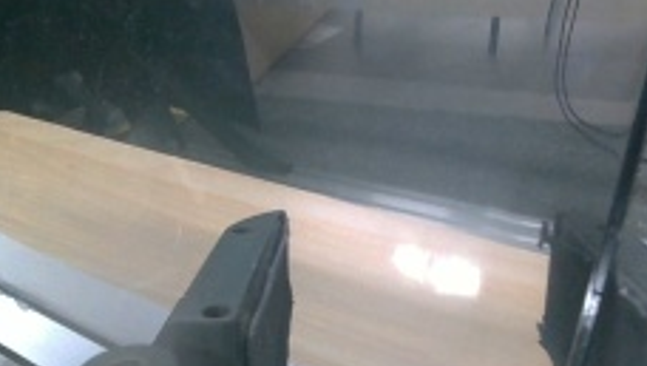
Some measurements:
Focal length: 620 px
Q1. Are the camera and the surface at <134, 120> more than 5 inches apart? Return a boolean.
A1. True

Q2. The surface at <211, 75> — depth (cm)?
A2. The depth is 16.9 centimetres.

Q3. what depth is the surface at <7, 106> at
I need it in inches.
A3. The camera is 7.7 inches from the surface at <7, 106>.

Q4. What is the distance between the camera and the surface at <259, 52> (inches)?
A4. Maybe 6.4 inches.

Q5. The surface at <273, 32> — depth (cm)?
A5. It's about 16.1 centimetres away.

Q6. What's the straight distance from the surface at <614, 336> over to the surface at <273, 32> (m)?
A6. It comes to 0.116 metres.

